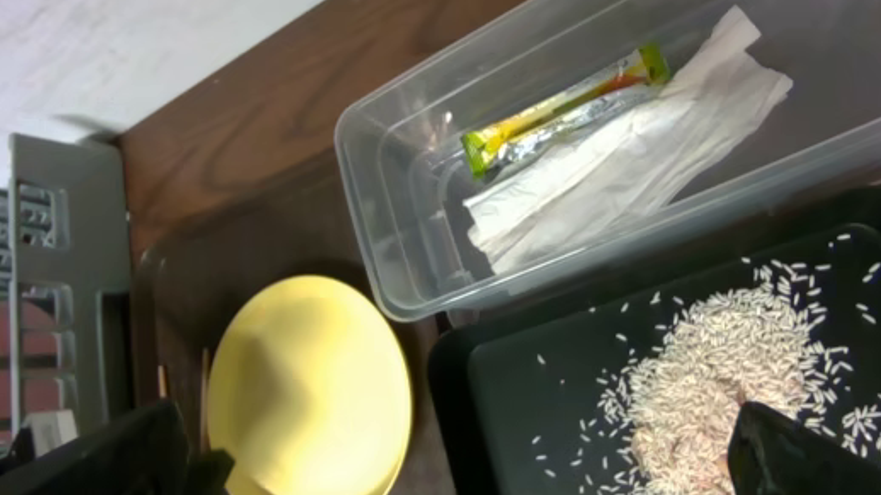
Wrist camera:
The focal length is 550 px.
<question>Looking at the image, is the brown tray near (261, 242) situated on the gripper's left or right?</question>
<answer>left</answer>
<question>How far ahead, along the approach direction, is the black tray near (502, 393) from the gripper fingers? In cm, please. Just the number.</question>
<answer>21.7</answer>
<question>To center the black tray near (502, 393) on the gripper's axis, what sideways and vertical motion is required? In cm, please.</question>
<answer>3.2 right / 16.5 down</answer>
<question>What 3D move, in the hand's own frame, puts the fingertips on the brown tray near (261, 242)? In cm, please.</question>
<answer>16.3 left / 11.8 down / 35.3 forward</answer>
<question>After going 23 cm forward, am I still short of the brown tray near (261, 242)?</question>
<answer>yes</answer>
